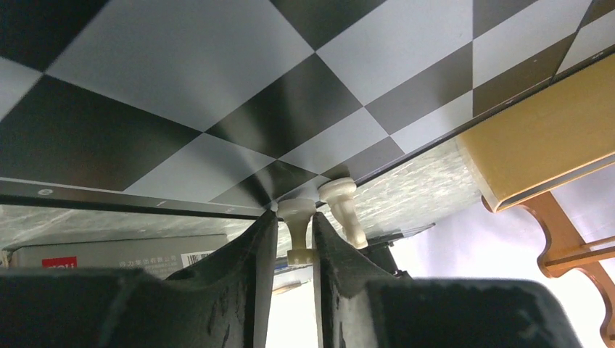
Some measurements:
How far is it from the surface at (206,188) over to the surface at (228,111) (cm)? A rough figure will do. 4
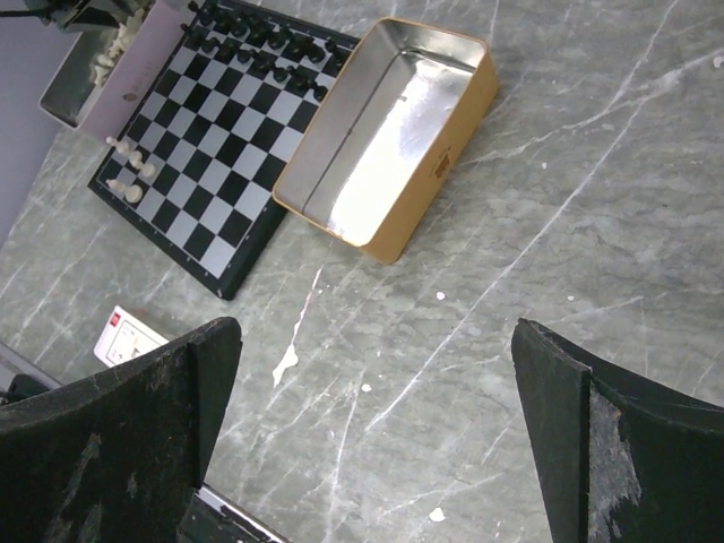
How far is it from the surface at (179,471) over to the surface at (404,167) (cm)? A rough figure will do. 35
